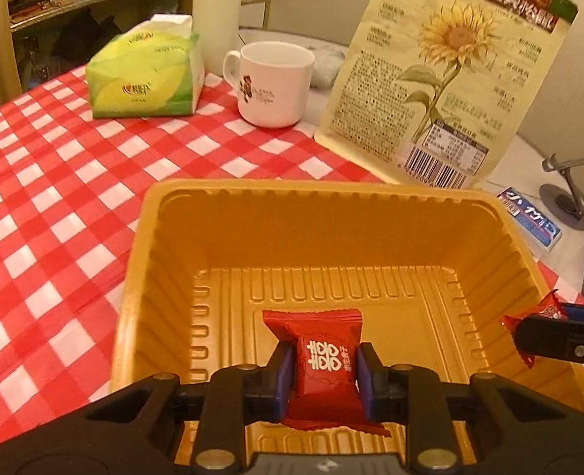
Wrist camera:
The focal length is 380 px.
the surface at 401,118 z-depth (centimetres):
36.3
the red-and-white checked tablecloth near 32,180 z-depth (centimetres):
34.0
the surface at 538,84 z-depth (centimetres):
28.2
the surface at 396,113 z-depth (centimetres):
36.5
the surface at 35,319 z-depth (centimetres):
23.8
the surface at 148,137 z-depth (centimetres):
40.1
